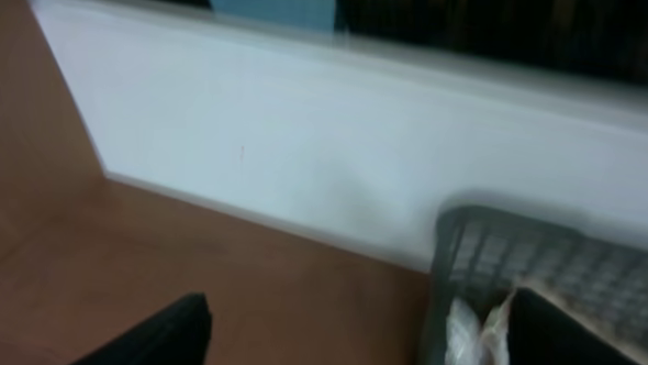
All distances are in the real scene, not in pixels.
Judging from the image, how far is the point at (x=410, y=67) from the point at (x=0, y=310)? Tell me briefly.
I'd say 72.9 cm.
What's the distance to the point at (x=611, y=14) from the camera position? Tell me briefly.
Its depth is about 43.9 cm.
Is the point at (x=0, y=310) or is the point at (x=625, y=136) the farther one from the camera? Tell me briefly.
The point at (x=0, y=310) is the more distant one.
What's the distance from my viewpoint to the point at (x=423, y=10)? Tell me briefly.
I'd estimate 49.5 cm.
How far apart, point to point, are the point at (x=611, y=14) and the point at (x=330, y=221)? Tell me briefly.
Around 53.2 cm.
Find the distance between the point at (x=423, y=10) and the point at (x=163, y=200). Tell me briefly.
Somewhere around 62.1 cm.
